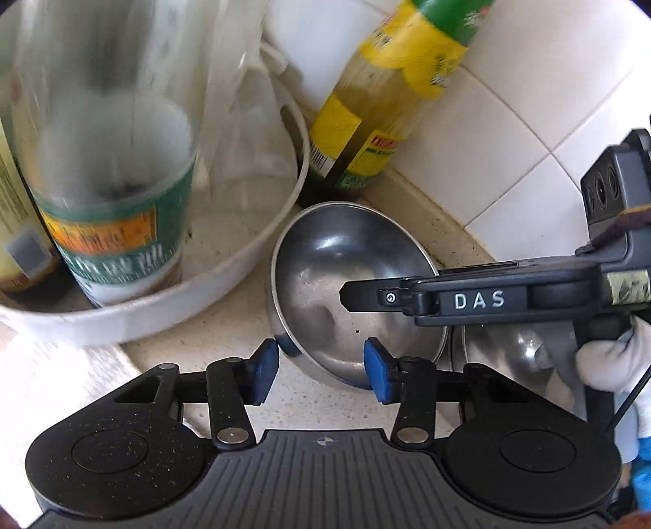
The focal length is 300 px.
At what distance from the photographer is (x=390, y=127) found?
19.6 cm

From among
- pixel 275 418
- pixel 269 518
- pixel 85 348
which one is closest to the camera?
pixel 269 518

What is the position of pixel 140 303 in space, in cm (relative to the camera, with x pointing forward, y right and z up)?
(12.5, -8.7, -1.4)

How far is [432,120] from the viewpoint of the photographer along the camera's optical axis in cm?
25.8

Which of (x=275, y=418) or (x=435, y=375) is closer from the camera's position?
(x=435, y=375)

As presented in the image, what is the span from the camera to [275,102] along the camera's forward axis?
0.714ft

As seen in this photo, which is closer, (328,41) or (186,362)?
(186,362)

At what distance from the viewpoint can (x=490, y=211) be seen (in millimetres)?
291

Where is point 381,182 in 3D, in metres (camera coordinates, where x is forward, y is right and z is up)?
(0.315, 0.062, 0.100)

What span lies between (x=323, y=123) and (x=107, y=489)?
239mm

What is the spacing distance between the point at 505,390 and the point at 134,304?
15.4 cm

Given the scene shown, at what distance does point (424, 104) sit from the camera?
181mm

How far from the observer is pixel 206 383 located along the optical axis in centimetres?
9.3

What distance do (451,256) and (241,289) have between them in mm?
243

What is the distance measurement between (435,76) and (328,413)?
0.243 metres

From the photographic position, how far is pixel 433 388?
0.081 metres

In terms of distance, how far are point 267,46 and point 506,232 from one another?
0.323 m

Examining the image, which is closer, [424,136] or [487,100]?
[487,100]

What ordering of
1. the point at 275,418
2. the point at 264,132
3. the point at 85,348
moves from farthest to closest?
the point at 264,132, the point at 275,418, the point at 85,348

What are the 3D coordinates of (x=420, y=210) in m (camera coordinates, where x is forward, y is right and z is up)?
(0.320, 0.106, 0.071)

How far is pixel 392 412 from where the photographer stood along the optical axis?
226mm

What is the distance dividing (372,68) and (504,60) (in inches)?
5.61

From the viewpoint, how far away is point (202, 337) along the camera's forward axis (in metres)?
0.186
